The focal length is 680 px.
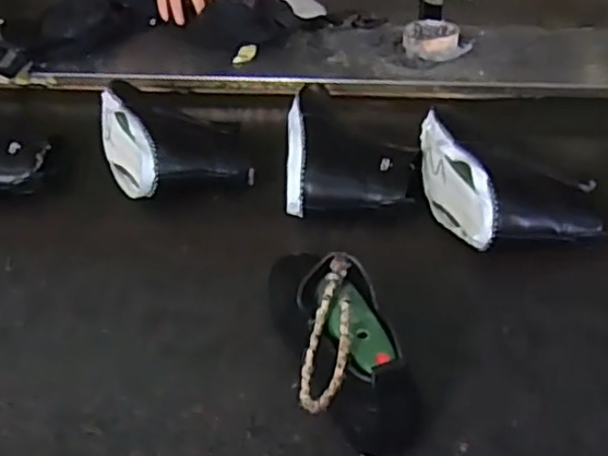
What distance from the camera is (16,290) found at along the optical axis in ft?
2.400

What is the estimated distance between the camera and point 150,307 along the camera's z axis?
0.706 meters

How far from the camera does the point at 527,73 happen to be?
39.33 inches

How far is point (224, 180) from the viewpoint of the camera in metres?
0.850

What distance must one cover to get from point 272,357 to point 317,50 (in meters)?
0.638

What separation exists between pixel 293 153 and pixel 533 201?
10.55 inches

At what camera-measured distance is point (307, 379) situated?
494 mm

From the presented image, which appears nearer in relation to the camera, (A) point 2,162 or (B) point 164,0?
(A) point 2,162

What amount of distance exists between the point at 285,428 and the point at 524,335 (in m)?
0.237

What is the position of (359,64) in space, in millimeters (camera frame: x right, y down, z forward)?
(85, -248, 1034)

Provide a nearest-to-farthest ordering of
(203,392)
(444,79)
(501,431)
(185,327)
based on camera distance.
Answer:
(501,431) → (203,392) → (185,327) → (444,79)

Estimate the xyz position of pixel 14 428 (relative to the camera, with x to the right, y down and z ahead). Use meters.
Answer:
(-0.245, 0.170, 0.590)

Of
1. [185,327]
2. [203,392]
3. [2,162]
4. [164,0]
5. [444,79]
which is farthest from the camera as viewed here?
[164,0]

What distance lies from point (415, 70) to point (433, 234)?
36.2cm

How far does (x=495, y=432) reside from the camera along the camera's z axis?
1.807 feet

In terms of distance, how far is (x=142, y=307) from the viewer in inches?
27.82

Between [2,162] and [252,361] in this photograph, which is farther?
[2,162]

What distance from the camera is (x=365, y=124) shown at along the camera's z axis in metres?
1.021

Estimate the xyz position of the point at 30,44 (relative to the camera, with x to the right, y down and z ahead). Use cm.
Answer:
(-44.7, -30.0, 113.7)

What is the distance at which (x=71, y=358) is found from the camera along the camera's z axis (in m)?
0.652

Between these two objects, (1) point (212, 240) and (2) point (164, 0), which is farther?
(2) point (164, 0)

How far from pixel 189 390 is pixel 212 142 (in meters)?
0.342

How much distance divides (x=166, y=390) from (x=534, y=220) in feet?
1.288
